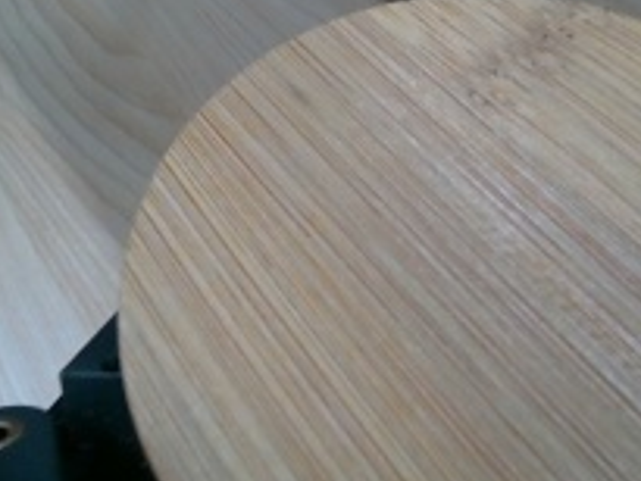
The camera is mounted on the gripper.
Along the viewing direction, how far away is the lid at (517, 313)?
2.6 in.

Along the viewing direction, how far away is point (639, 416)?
2.3 in.

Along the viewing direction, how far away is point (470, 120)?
3.1 in.

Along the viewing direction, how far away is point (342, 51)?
3.4 in.

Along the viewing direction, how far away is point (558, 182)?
2.8 in.

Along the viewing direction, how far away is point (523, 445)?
2.3 in.

